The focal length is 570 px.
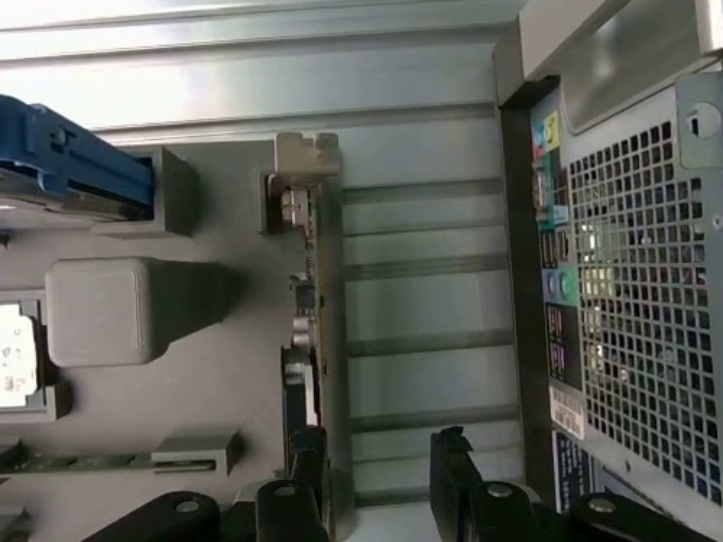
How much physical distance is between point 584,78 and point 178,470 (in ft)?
0.800

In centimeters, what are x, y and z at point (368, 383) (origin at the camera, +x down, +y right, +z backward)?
(5.9, 0.3, -29.7)

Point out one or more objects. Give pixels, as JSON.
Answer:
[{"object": "gpu", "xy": [327, 297]}]

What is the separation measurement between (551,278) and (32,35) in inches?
11.42

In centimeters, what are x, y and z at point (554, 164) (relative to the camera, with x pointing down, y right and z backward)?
(-4.8, 8.6, -25.5)

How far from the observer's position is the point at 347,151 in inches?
11.59

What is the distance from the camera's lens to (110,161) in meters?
0.202

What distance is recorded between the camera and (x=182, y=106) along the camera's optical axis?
0.292 m

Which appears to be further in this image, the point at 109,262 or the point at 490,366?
the point at 490,366

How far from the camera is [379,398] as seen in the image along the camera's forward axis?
0.975ft

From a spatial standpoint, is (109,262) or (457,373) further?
(457,373)

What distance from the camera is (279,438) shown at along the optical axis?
29.0 centimetres

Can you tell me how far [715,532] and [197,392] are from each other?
8.79 inches

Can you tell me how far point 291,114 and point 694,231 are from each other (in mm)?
199

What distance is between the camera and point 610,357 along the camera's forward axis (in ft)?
0.710

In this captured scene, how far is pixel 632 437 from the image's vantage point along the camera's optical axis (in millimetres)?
204

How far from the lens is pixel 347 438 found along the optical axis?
0.291m
